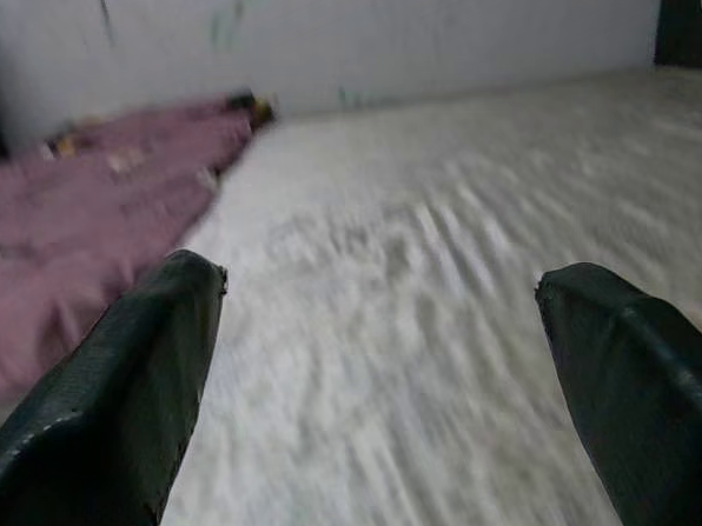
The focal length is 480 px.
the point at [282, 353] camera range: 36.3 centimetres
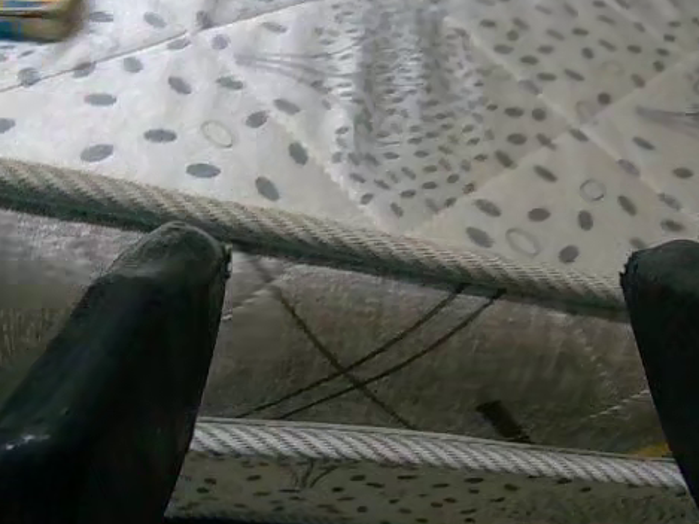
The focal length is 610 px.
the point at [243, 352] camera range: 17.7 centimetres
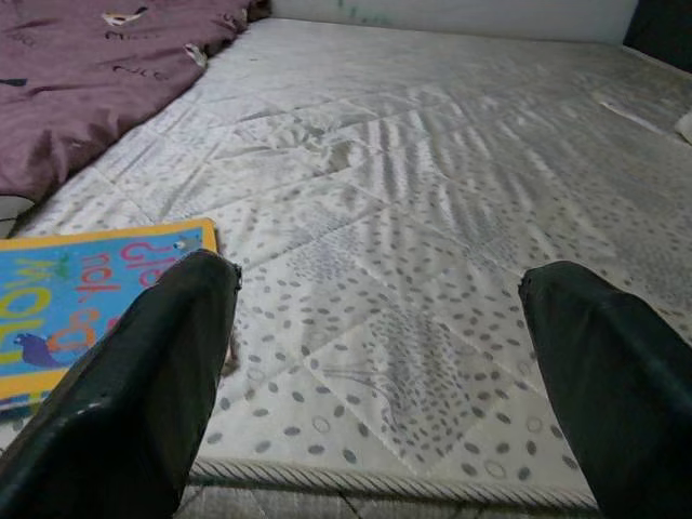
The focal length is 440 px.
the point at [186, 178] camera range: 47.6 centimetres
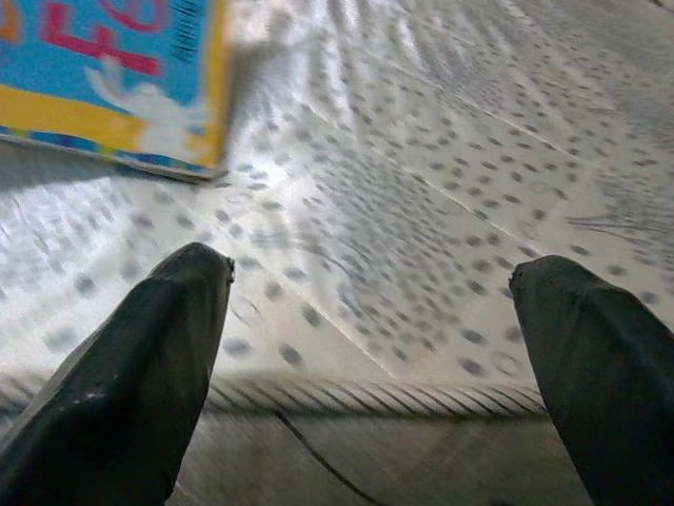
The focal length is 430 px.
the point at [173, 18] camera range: 19.7 centimetres
